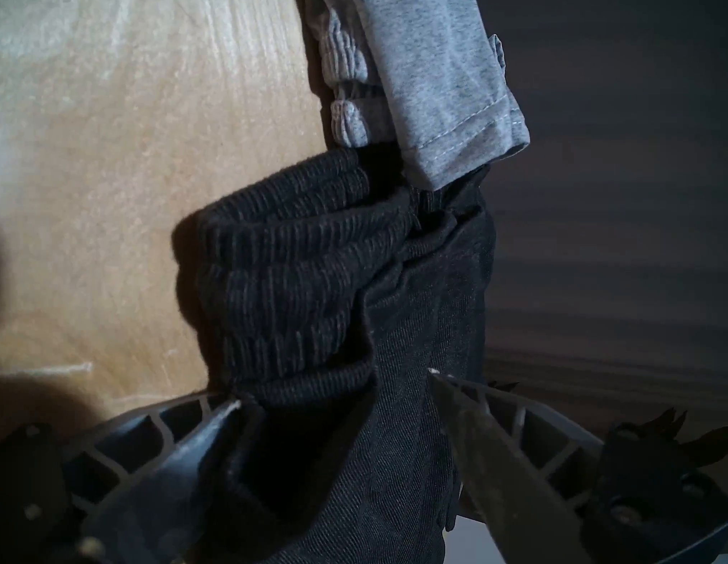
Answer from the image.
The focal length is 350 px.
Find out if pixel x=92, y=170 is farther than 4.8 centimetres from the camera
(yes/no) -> yes
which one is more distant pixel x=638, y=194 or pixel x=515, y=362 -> pixel x=515, y=362
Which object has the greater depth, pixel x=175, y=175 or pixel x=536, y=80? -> pixel x=536, y=80
